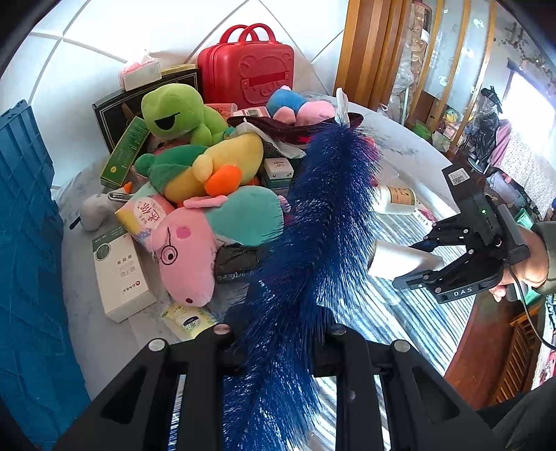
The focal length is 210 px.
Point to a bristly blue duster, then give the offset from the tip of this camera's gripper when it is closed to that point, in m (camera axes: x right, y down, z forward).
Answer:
(312,236), offset (0.016, -0.034, -0.039)

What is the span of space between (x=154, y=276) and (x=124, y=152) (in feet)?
0.895

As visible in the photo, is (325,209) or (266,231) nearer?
(325,209)

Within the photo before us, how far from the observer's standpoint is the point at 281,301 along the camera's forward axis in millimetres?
86

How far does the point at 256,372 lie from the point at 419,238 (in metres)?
0.386

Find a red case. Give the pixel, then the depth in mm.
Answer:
[246,69], 411 mm

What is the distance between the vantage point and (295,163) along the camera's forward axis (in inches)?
12.92

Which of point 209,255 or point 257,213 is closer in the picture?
point 209,255

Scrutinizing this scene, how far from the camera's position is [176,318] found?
21.2cm

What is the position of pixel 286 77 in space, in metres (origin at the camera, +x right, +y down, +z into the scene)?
(0.029, -0.492, 0.533)

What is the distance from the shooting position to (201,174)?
247 mm

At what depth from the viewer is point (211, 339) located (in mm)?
73

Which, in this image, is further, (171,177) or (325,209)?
(171,177)

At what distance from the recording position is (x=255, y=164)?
11.37 inches

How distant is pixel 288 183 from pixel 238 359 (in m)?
0.286

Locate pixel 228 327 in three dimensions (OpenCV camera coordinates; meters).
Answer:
(-0.020, 0.039, 0.082)

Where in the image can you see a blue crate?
(24, 207)

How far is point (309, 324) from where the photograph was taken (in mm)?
81

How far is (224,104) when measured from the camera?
0.419 meters

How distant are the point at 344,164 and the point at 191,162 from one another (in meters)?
0.232
